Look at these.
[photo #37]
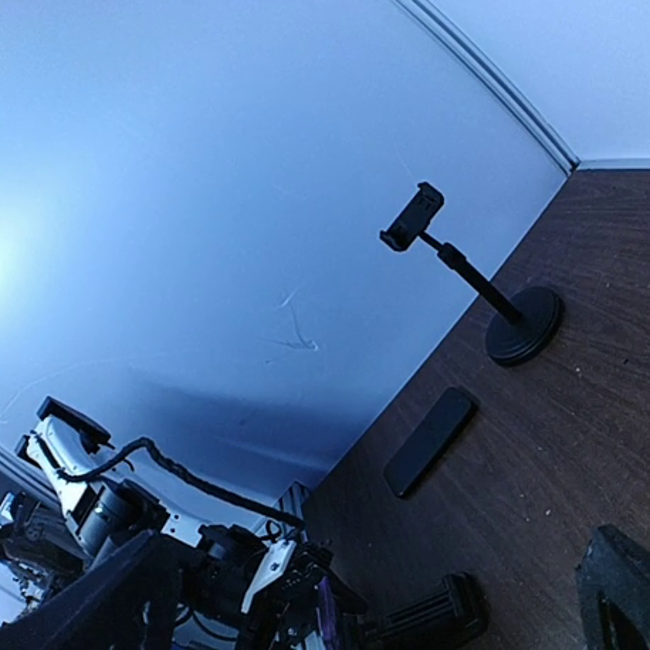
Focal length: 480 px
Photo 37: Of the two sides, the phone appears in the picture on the right.
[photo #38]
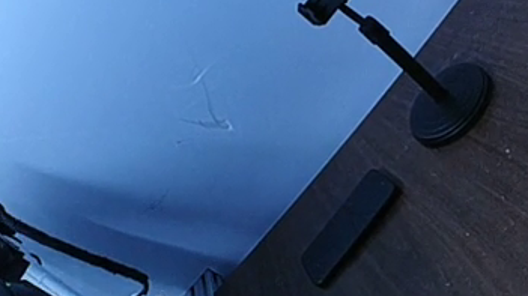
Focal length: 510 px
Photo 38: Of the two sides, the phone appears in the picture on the right.
